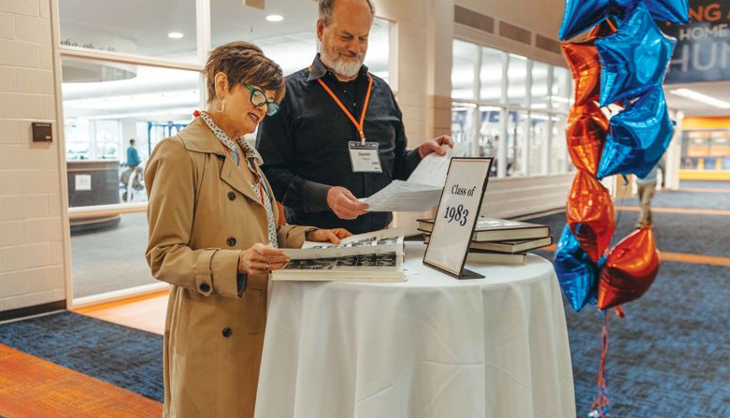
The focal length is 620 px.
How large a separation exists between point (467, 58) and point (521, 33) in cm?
155

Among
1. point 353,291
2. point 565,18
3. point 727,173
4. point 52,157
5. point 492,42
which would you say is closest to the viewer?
point 353,291

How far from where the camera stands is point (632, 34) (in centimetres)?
230

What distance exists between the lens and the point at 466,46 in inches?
409

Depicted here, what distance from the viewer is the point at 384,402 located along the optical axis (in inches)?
49.5

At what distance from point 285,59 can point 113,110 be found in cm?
293

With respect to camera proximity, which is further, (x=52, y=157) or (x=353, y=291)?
(x=52, y=157)

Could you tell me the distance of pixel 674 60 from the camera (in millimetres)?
5224

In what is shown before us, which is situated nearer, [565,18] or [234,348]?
[234,348]

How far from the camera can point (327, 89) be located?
207 centimetres

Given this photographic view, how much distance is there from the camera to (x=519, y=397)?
1350mm

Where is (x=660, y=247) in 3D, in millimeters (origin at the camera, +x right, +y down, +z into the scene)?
(3907, 512, 8313)

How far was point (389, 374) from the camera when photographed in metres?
1.26

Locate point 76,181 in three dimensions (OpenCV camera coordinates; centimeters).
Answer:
(-229, -21, 491)

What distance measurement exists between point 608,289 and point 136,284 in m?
4.42

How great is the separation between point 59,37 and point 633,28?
156 inches

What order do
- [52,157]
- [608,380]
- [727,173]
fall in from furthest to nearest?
[727,173], [52,157], [608,380]

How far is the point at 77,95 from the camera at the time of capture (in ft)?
16.1

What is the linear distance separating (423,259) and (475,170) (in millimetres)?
281

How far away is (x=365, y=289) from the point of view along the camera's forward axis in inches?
50.4

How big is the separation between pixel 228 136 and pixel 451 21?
796cm

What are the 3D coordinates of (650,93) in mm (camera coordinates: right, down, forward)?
(1048, -422, 2330)

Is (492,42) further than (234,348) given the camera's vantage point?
Yes
